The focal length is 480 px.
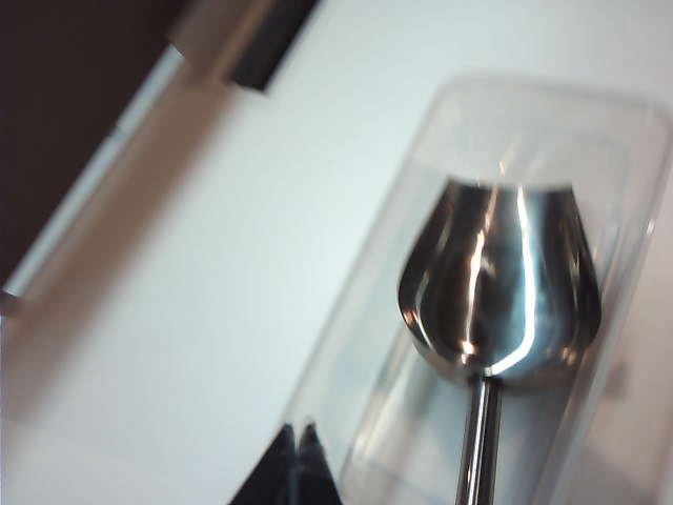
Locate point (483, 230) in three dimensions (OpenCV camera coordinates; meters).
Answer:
(0.089, -0.015, 0.308)

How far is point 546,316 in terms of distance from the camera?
0.904 feet

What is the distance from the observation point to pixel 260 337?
0.386 meters

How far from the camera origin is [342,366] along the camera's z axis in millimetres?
360

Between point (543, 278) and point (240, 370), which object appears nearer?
point (543, 278)

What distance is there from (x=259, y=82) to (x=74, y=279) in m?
0.270

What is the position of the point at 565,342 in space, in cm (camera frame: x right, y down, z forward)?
(12.4, 5.0, 27.1)

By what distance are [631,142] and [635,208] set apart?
58 mm

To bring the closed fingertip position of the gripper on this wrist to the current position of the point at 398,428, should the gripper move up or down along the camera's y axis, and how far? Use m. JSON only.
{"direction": "down", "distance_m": 0.084}

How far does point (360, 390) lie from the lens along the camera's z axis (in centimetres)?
35.0

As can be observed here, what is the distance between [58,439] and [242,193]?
10.22 inches

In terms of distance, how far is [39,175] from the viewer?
45.0 centimetres

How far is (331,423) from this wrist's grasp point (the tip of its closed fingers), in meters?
0.265

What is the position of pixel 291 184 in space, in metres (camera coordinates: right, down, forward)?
(-0.050, -0.064, 0.441)

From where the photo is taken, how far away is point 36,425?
0.409m

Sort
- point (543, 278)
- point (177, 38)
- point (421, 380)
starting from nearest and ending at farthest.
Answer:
1. point (543, 278)
2. point (421, 380)
3. point (177, 38)

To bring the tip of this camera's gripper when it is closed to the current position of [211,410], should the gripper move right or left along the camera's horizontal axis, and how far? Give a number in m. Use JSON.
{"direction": "left", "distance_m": 0.094}

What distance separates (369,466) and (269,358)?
0.362 feet

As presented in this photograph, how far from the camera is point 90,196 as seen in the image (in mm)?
500

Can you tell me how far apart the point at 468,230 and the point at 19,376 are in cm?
41.4

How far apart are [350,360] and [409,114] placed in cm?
23.1

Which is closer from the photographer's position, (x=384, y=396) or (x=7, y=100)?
(x=384, y=396)

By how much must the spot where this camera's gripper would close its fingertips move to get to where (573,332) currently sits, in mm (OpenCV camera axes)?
(138, 7, 177)

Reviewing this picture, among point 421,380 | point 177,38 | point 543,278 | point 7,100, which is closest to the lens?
point 543,278

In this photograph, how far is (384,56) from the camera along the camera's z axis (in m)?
0.478

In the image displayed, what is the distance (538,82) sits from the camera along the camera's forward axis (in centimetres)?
41.6

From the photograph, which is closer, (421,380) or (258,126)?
(421,380)
